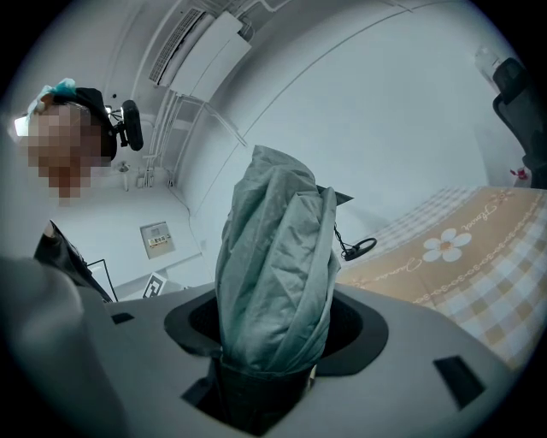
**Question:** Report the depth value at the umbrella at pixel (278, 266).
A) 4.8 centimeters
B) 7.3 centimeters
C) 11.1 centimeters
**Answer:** B)

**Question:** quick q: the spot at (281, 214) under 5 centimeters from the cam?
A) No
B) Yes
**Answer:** A)

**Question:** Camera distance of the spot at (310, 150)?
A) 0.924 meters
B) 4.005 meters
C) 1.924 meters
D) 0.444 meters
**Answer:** A)

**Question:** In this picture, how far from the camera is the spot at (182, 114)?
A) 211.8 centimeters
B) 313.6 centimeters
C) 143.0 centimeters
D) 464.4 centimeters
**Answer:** C)

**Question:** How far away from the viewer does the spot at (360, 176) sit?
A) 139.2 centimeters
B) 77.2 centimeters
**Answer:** B)

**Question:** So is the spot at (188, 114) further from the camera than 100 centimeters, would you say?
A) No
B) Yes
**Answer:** B)

